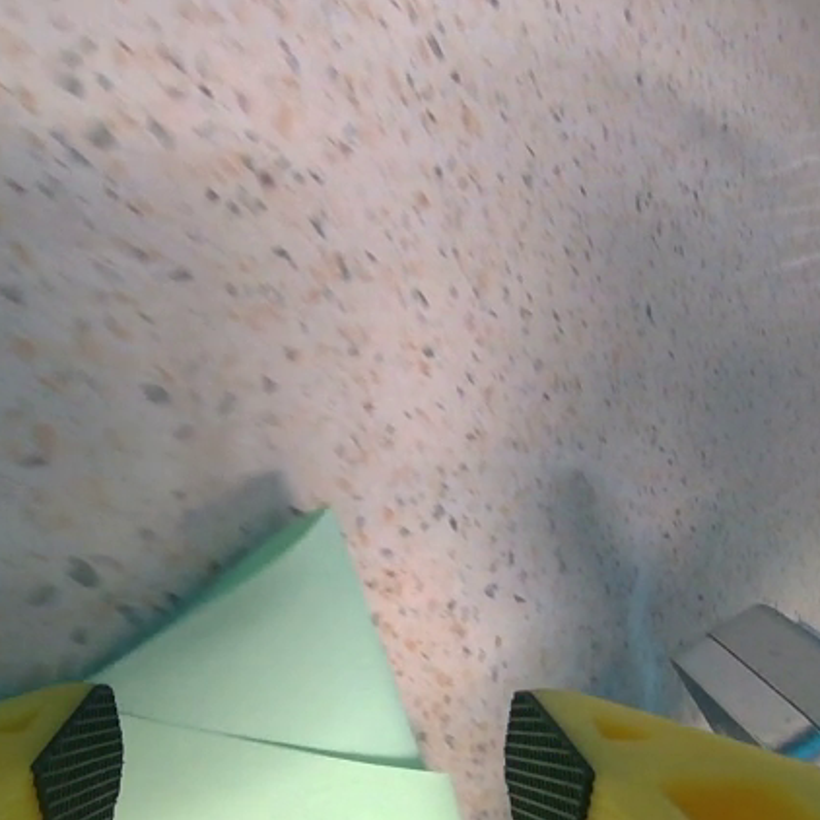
Prompt: What's the distance to the pale mint-green paper plane from the camera position? Use centimetres. No need to be exact. Number only.
Response: 12

Prompt: To line the hand up with the pale mint-green paper plane, how far left or right, and how far up or down? Use centimetres. No need to be exact. Number only. Count left and up as positive.
Response: [1, -3]

